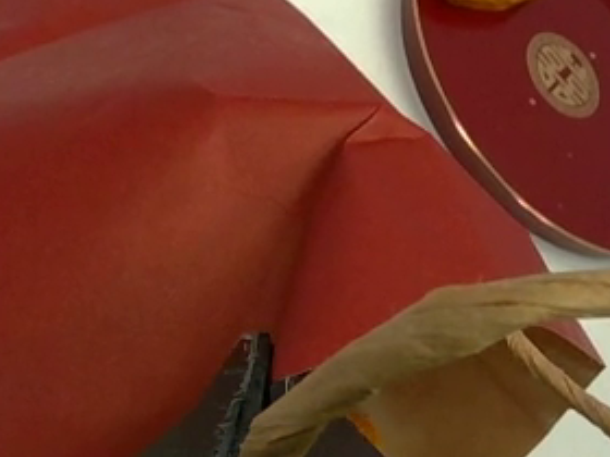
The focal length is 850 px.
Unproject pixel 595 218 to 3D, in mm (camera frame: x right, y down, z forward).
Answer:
(200, -7, 576)

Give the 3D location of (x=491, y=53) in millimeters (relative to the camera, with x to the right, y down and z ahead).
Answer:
(131, -123, 590)

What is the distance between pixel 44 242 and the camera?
0.181 m

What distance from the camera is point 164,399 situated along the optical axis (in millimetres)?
165

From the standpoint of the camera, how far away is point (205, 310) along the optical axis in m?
0.169

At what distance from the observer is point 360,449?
0.105m

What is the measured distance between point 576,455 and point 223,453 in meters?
0.448

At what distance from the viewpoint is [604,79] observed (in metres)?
0.644

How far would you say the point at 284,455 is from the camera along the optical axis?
101 millimetres

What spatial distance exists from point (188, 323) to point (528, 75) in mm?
486

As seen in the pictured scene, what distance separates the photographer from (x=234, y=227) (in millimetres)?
175

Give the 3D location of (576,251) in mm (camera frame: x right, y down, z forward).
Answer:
(181, 15, 560)

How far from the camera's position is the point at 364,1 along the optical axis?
55.4cm

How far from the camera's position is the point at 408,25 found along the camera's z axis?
54.9 centimetres
